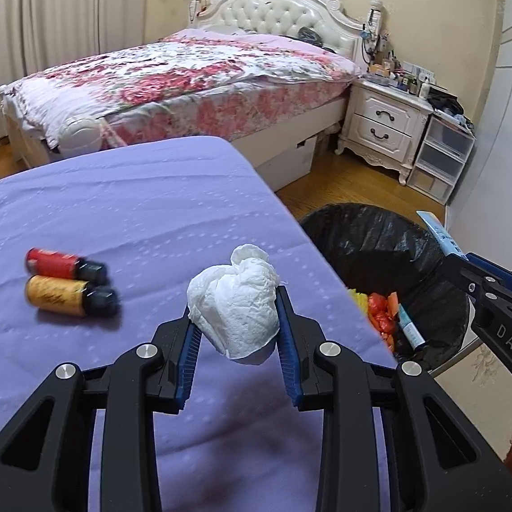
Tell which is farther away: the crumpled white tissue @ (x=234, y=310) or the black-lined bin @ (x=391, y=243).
the black-lined bin
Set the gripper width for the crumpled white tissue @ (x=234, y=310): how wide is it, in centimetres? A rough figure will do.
3 cm
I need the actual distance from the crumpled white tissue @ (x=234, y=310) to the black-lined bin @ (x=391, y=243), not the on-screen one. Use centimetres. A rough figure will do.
38 cm
